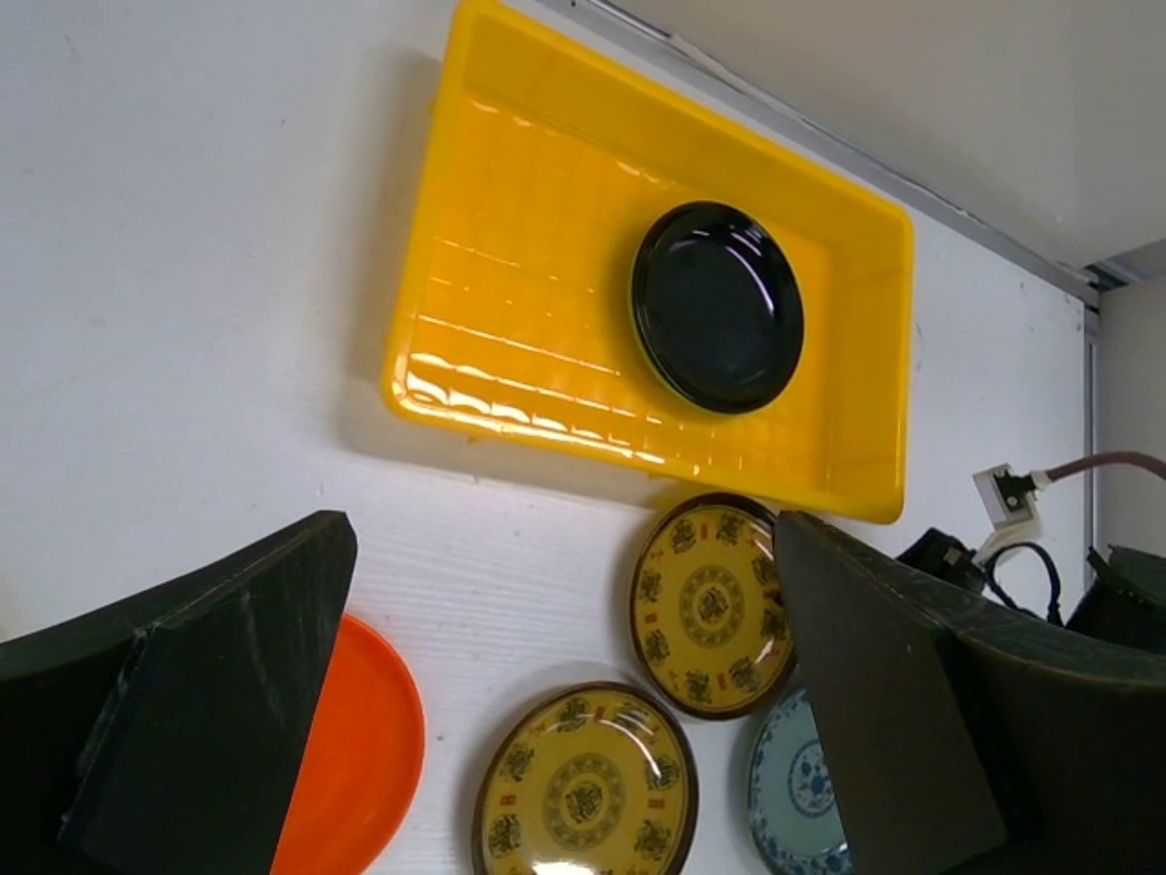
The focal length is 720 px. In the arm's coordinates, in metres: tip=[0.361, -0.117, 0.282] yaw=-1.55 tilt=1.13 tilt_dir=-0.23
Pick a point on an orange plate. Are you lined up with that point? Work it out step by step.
Orange plate: pixel (367, 742)
Where the gripper would land if it went straight down: (347, 556)
Gap right in the image ≈ 0.014 m
Gap up in the image ≈ -0.097 m
Image right, in the arm's axes = (cos(yaw), sin(yaw)) = (cos(-1.55), sin(-1.55)) = (0.021, -1.000)
Image up, in the arm's axes = (-sin(yaw), cos(yaw)) = (1.000, 0.021)
Move = gap right * image right + gap up * image up = 0.014 * (0.021, -1.000) + (-0.097) * (1.000, 0.021) = (-0.097, -0.016) m
Goal = tip + move = (0.361, -0.117) + (-0.097, -0.016) = (0.264, -0.133) m
Length of the move = sqrt((-0.097)^2 + (-0.016)^2) = 0.098 m
Lined up (within 0.02 m)? 0.098 >= 0.02, so no
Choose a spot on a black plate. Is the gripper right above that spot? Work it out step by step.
Black plate: pixel (715, 287)
Where the gripper would land if it went straight down: (347, 556)
Gap right in the image ≈ 0.235 m
Gap up in the image ≈ 0.187 m
Image right, in the arm's axes = (cos(yaw), sin(yaw)) = (cos(-1.55), sin(-1.55)) = (0.021, -1.000)
Image up, in the arm's axes = (-sin(yaw), cos(yaw)) = (1.000, 0.021)
Move = gap right * image right + gap up * image up = 0.235 * (0.021, -1.000) + 0.187 * (1.000, 0.021) = (0.192, -0.231) m
Goal = tip + move = (0.361, -0.117) + (0.192, -0.231) = (0.553, -0.348) m
Length of the move = sqrt(0.192^2 + (-0.231)^2) = 0.300 m
Lined up (within 0.02 m)? 0.300 >= 0.02, so no
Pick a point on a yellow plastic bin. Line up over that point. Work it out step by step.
Yellow plastic bin: pixel (560, 150)
Where the gripper would land if it went straight down: (347, 556)
Gap right in the image ≈ 0.121 m
Gap up in the image ≈ 0.268 m
Image right, in the arm's axes = (cos(yaw), sin(yaw)) = (cos(-1.55), sin(-1.55)) = (0.021, -1.000)
Image up, in the arm's axes = (-sin(yaw), cos(yaw)) = (1.000, 0.021)
Move = gap right * image right + gap up * image up = 0.121 * (0.021, -1.000) + 0.268 * (1.000, 0.021) = (0.271, -0.115) m
Goal = tip + move = (0.361, -0.117) + (0.271, -0.115) = (0.632, -0.232) m
Length of the move = sqrt(0.271^2 + (-0.115)^2) = 0.294 m
Lined up before moving (within 0.02 m)? 0.294 >= 0.02, so no
